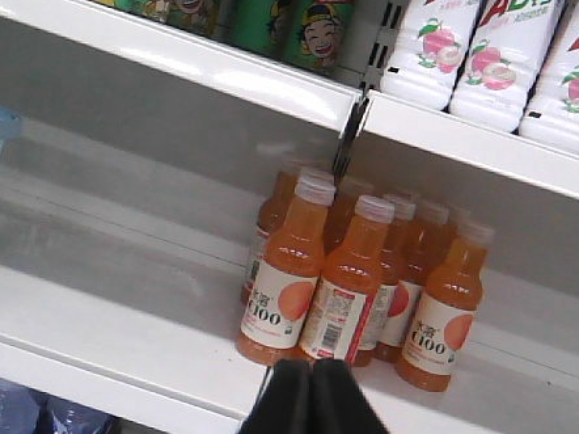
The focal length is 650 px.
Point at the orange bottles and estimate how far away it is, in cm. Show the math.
Position in the image: (346, 286)
Edges: (321, 270), (378, 289)
Size in the image = √((378 − 321)² + (289 − 270)²) = 60 px
Actual size ≈ 6.1 cm
Distance from the camera = focal length × actual size / size in the image = 650 × 6.1 / 60 = 66.1 cm
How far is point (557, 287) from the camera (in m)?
0.861
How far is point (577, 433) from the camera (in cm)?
75.6
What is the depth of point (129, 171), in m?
0.875
